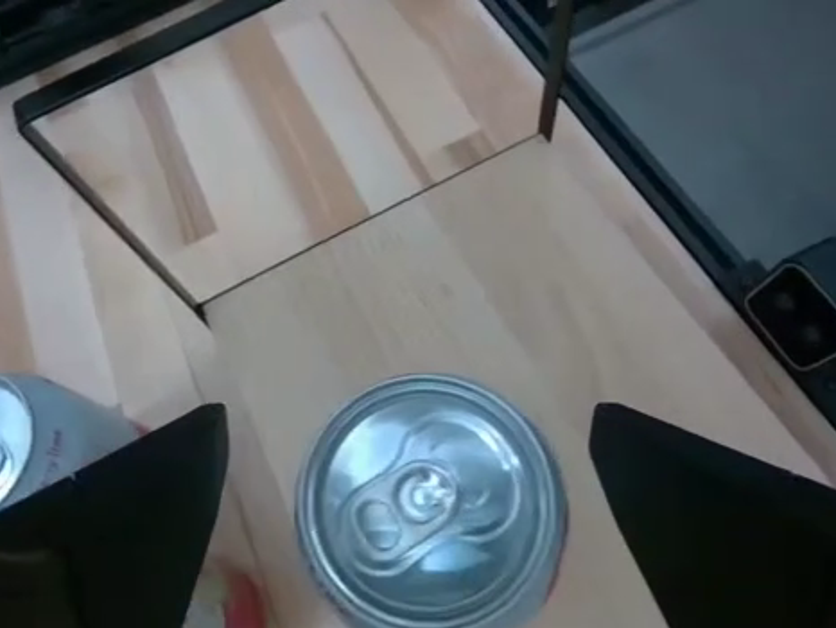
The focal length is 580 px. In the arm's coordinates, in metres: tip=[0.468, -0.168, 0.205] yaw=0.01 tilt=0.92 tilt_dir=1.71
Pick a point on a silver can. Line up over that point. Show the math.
Silver can: at (429, 487)
Where the gripper would land: (422, 475)
Offset right in the picture ≈ 0.002 m
Offset up in the picture ≈ -0.002 m
Picture right, in the arm's axes = (cos(yaw), sin(yaw)) = (cos(0.01), sin(0.01)) = (1.000, 0.010)
Picture up, in the arm's axes = (-sin(yaw), cos(yaw)) = (-0.010, 1.000)
Move = offset right · picture right + offset up · picture up = 0.002 · (1.000, 0.010) + (-0.002) · (-0.010, 1.000) = (0.002, -0.002) m
Goal = tip + move = (0.468, -0.168) + (0.002, -0.002) = (0.470, -0.170) m
Distance to move = √(0.002² + (-0.002)²) = 0.003 m
Lined up to begin with (within 0.02 m)? 0.003 < 0.02, so yes
